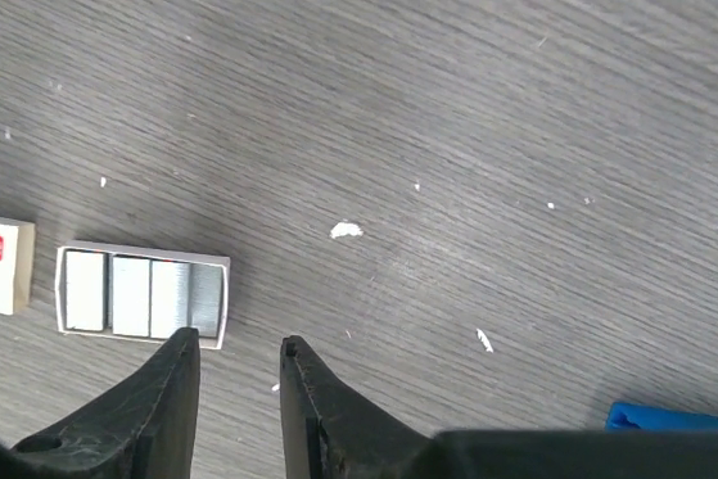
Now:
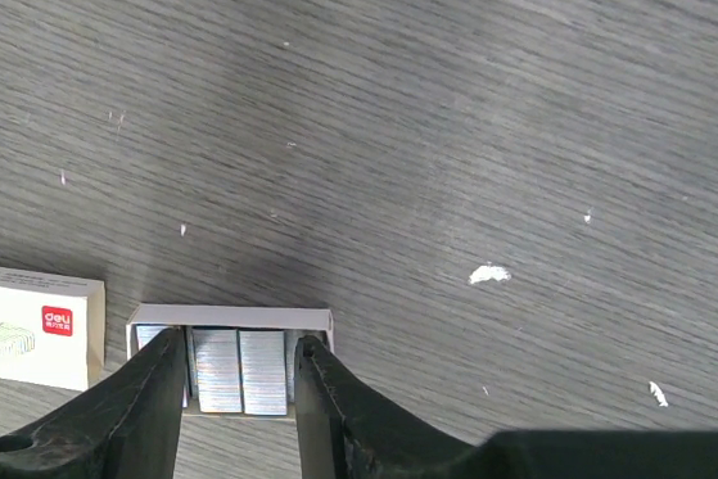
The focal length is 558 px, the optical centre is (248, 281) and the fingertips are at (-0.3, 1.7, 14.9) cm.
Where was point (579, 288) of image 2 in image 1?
[416, 244]
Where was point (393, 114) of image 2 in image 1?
[268, 96]
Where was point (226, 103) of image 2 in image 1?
[142, 80]
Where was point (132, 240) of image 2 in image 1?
[61, 189]
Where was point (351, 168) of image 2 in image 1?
[237, 137]
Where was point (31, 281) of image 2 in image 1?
out of view
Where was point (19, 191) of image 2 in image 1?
out of view
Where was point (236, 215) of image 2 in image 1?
[147, 171]
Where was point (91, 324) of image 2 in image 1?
[20, 258]
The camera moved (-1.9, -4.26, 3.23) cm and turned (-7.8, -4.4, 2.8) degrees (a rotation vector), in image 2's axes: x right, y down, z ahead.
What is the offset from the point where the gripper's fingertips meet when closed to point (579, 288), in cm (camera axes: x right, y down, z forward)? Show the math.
Match in image 1: (416, 244)
Lens distortion: small
Without the rotation = (416, 244) rotated by (7.8, 4.4, -2.8) degrees = (464, 155)
Shift in y = 155 - 288 = -133 px
Pixels from centre = 155 - 281 = -126 px
Depth = (focal length * move down - pixels from centre * move ahead) / shift = (558 * (-4.26) - (-126) * 3.23) / (-133) = (-2377.08 - (-406.98)) / (-133) = -1970.1 / (-133) = 14.8 cm
Right of the camera = (x - centre x) * depth / focal length = (579 - 248) * 14.8 / 558 = 8.8 cm
Down from the camera = (y - centre y) * depth / focal length = (288 - 281) * 14.8 / 558 = 0.2 cm
Offset = (right, down, depth) - fingertips = (8.8, 0.2, 14.8) - (-0.3, 1.7, 14.9) = (9.1, -1.5, -0.1) cm
Between the fingers? no
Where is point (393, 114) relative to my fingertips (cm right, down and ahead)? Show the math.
Match in image 1: (268, 96)
Lens distortion: small
Without the rotation = (268, 96) rotated by (7.8, 4.4, -2.8) degrees = (302, 4)
Shift in y = 4 - 114 = -110 px
Pixels from centre = 4 - 281 = -277 px
Depth = (focal length * move down - pixels from centre * move ahead) / shift = (558 * (-4.26) - (-277) * 3.23) / (-110) = (-2377.08 - (-894.71)) / (-110) = -1482.37 / (-110) = 13.5 cm
Right of the camera = (x - centre x) * depth / focal length = (393 - 248) * 13.5 / 558 = 3.5 cm
Down from the camera = (y - centre y) * depth / focal length = (114 - 281) * 13.5 / 558 = -4.0 cm
Offset = (right, down, depth) - fingertips = (3.5, -4.0, 13.5) - (-0.3, 1.7, 14.9) = (3.8, -5.7, -1.4) cm
Between the fingers? no
